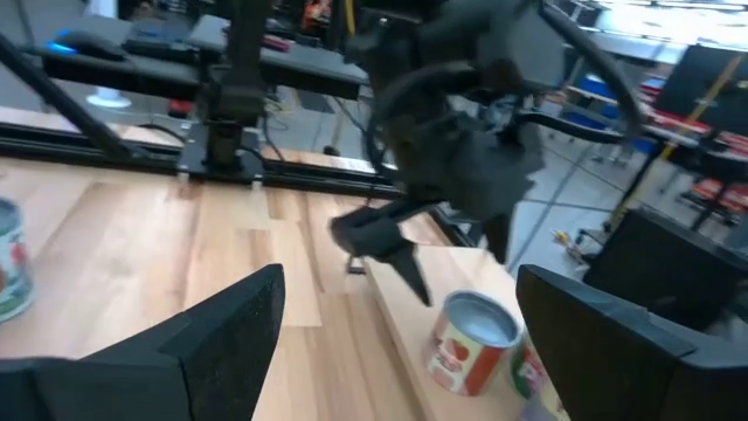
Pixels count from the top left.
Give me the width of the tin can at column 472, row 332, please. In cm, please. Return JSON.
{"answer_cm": 5.6}
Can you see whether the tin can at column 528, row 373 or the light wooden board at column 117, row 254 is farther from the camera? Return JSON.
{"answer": "light wooden board"}
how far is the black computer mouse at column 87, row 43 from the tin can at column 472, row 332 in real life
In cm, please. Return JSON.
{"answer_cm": 95.2}
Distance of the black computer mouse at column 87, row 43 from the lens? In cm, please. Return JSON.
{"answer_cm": 79.0}
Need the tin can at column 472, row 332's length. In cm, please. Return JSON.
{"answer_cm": 8.1}
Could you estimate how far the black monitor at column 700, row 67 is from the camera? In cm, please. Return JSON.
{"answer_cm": 222.0}
